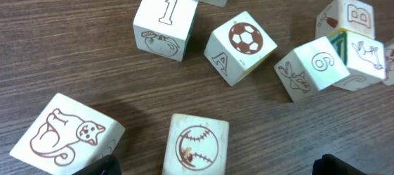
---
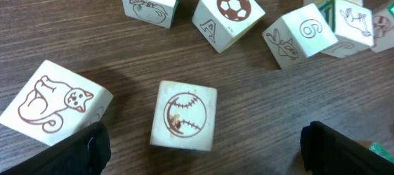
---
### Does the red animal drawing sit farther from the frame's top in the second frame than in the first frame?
No

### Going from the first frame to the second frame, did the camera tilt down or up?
Down

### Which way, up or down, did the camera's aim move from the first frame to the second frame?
Down

